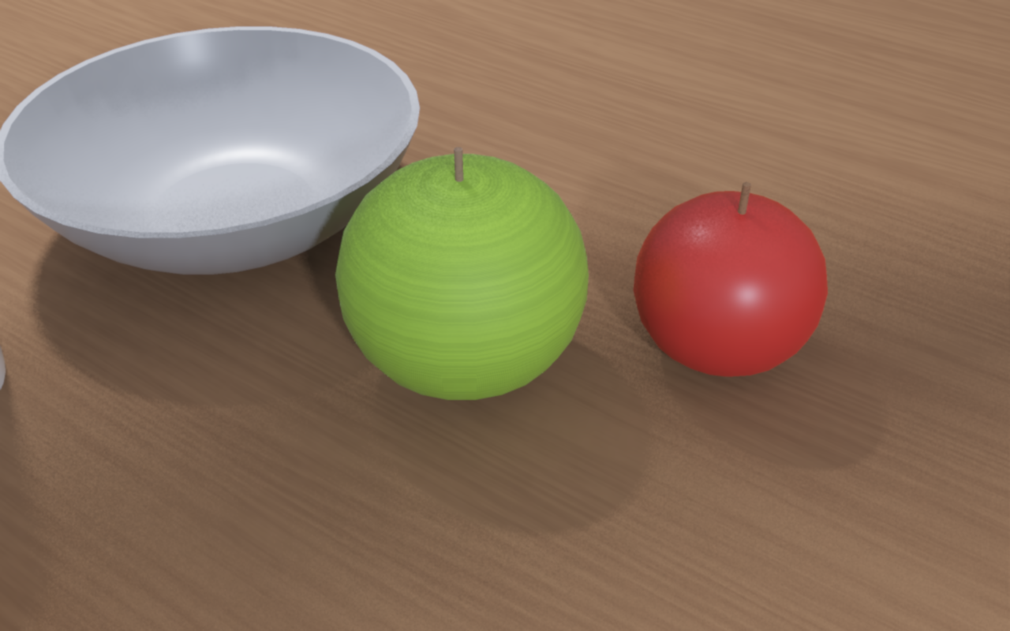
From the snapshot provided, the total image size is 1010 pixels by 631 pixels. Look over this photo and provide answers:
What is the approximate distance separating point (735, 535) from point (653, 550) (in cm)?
2.5

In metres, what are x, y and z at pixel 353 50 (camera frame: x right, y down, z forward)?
(-0.064, -0.111, 0.423)

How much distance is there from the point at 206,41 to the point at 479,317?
228 mm

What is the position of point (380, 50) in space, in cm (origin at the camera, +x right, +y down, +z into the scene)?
(-6.4, -13.6, 51.8)

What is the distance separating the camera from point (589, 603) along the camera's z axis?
270 mm

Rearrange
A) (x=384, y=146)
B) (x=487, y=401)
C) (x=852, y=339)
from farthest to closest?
(x=384, y=146)
(x=852, y=339)
(x=487, y=401)

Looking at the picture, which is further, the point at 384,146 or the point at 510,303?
the point at 384,146

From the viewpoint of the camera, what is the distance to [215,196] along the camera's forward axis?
41.0 centimetres

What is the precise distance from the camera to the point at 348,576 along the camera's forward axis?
0.28 meters

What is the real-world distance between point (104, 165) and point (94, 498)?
16.4 cm

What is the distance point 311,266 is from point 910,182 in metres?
0.25

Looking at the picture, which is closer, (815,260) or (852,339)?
(815,260)

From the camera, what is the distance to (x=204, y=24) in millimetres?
541

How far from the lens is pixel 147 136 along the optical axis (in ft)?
1.40

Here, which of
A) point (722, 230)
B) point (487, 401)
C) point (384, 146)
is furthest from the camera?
point (384, 146)

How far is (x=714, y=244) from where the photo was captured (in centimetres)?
30.3

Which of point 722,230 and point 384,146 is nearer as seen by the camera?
point 722,230

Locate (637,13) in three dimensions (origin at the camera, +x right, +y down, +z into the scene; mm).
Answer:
(72, -164, 551)

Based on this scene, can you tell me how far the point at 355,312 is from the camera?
0.30 m

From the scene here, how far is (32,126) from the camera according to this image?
0.39m

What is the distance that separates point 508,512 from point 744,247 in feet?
0.34

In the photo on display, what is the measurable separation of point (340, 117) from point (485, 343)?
0.18 m

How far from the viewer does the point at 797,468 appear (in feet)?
1.00
